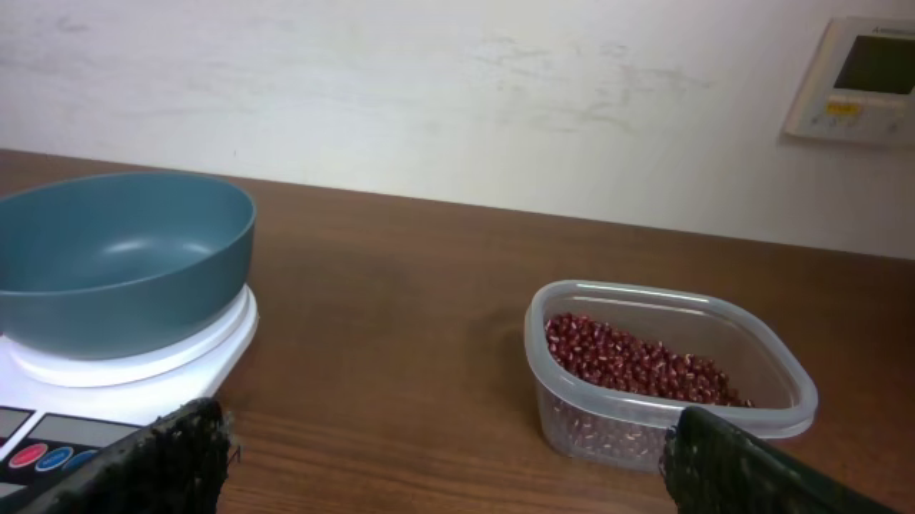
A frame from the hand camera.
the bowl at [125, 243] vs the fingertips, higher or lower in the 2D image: higher
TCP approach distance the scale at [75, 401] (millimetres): 135
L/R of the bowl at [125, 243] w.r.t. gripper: left
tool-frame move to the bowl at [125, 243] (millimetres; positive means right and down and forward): [-261, 70, 261]
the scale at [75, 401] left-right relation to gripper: left
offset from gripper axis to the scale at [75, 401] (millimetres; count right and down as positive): [-222, 118]
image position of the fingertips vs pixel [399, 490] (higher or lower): higher
